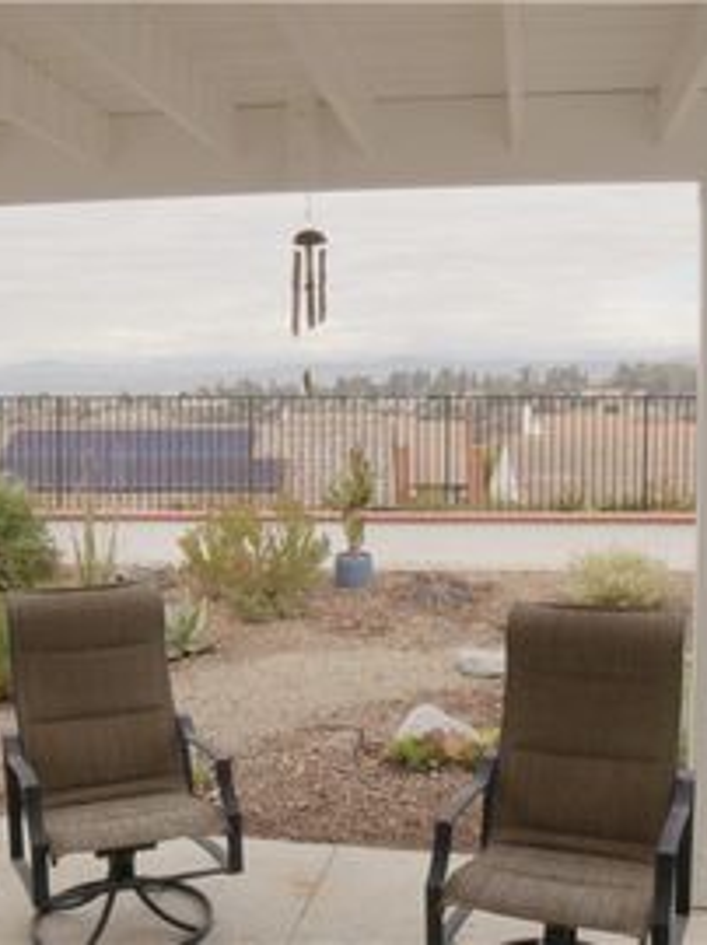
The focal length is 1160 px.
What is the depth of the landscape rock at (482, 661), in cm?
706.2
